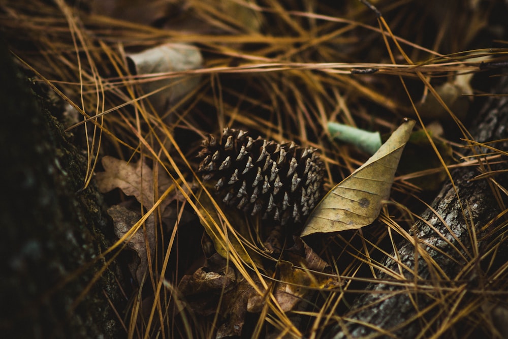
How long is the pine cone in reality? I need it in centimetres. Number only.
=> 7.3
Estimate how far from the lens the pine cone is. I need it in centimetres. Number only.
=> 20.3
The pine cone width? I need it in centimetres. Number only.
=> 4.3
Compute the real length of the pale leaf fragment seen at column 360, row 189. I need it in centimetres. Number only.
=> 9.0
What distance is there between the pine cone seen at column 262, row 175 and the pale leaf fragment seen at column 360, row 189? I need it in centimetres. Number only.
=> 5.6
distance from camera to the pale leaf fragment seen at column 360, row 189? I need it in centimetres. Number only.
=> 20.4
